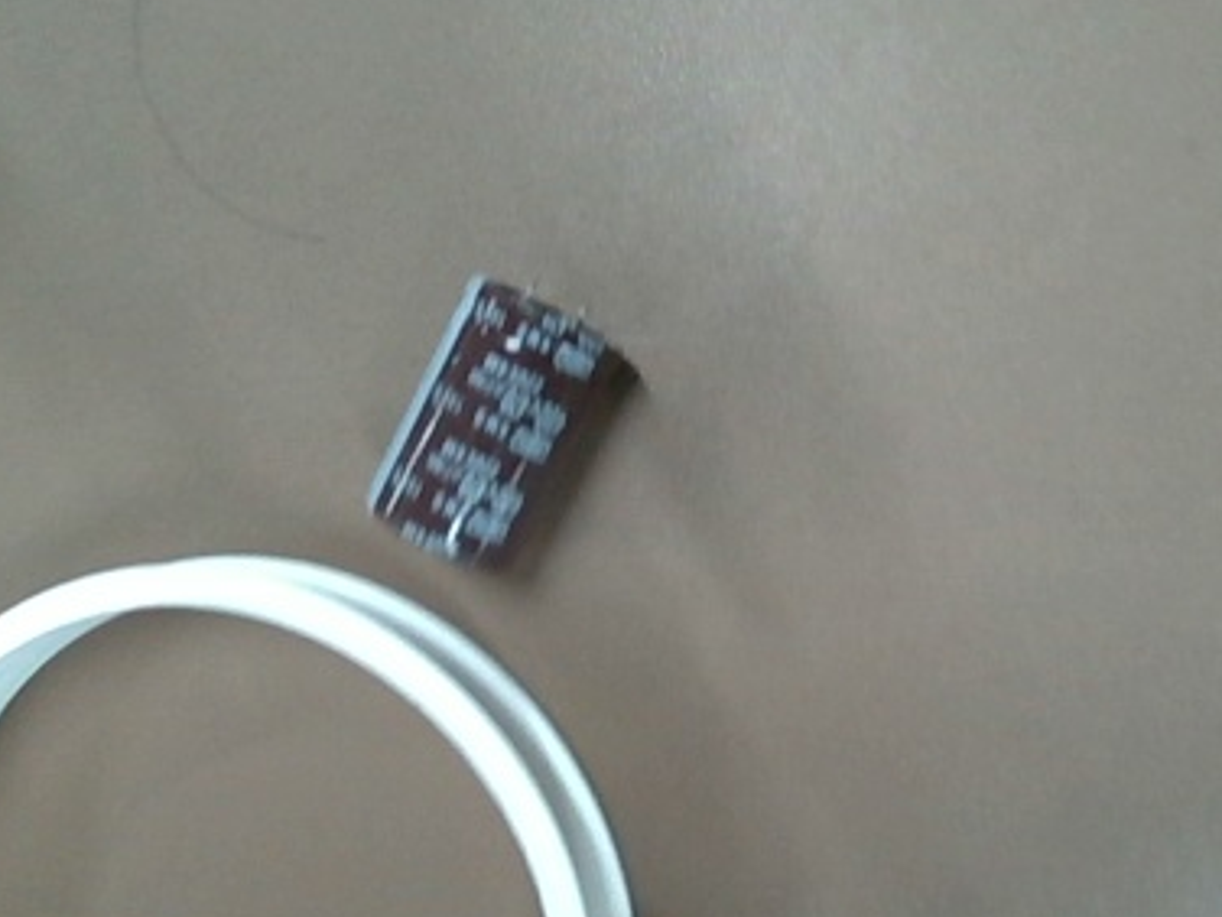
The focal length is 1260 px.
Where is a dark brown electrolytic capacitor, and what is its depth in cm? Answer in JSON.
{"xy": [518, 391], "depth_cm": 21.3}
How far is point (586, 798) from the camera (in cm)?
24.3
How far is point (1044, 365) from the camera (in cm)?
22.3
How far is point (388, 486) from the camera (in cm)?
22.1
